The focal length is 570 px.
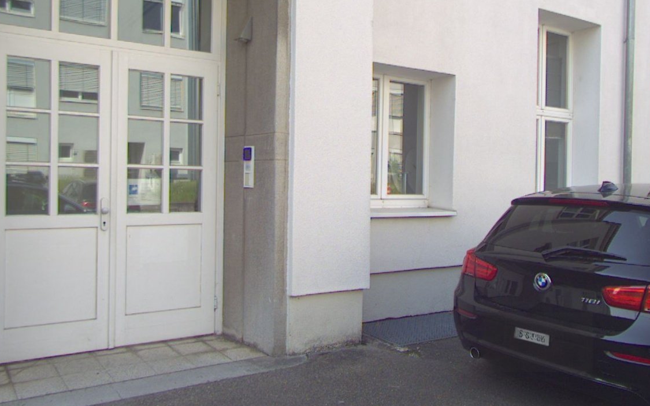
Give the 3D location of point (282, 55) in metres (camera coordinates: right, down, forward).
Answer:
(-0.33, -1.11, 4.41)

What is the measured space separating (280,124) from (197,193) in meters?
1.02

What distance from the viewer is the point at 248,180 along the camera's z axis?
4693mm

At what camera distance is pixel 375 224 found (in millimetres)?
5697

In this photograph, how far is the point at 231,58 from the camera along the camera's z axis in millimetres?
4923

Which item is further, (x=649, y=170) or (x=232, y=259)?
(x=649, y=170)

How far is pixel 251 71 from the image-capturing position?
183 inches

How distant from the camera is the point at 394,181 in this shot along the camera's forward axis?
7.12 metres

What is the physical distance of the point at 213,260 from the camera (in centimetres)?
505

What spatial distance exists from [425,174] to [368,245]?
1405mm

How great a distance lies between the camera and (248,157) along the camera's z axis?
184 inches

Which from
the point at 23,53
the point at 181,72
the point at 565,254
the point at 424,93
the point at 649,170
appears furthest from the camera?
the point at 649,170

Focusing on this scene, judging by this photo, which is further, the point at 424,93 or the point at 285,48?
the point at 424,93

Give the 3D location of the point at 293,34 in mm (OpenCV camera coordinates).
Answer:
(-254, -1276, 4448)

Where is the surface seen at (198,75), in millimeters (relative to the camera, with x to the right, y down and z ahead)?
(-1104, -1062, 4851)

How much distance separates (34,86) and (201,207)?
428cm

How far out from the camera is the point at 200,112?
491 centimetres

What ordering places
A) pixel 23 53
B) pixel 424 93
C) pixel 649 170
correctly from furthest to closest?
pixel 649 170, pixel 424 93, pixel 23 53

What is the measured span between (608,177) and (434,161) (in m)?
3.13

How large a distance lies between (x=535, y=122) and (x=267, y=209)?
4827 mm

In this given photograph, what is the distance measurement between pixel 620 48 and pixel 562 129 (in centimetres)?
135

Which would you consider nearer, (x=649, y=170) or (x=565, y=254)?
(x=565, y=254)

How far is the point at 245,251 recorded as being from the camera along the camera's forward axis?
4.76m
